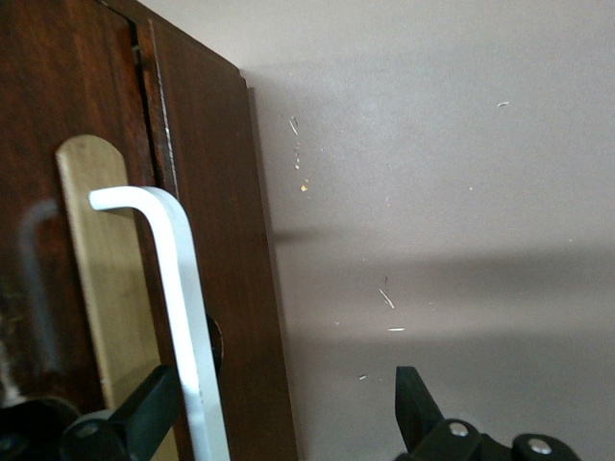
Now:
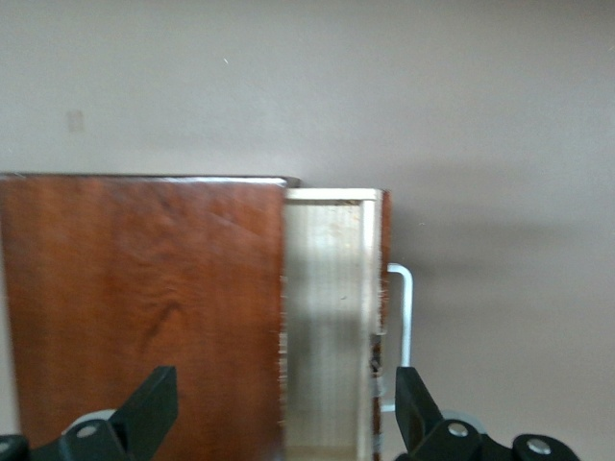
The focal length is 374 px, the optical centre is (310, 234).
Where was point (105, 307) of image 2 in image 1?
out of view
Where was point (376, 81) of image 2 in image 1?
out of view
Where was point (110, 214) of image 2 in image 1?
out of view
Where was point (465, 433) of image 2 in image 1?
on the gripper
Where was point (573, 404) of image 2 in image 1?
out of view
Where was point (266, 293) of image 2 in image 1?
out of view
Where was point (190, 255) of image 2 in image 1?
out of view
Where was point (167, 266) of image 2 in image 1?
out of view
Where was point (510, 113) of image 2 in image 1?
out of view
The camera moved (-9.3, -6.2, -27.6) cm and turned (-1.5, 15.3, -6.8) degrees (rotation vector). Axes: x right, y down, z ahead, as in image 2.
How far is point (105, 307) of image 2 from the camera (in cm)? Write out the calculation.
Same point in image 1: out of view, so can't triangulate
Depth by eye ≈ 33.9 cm
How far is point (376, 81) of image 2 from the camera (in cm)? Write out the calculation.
Same point in image 1: out of view, so can't triangulate
Depth by eye ≈ 50.4 cm
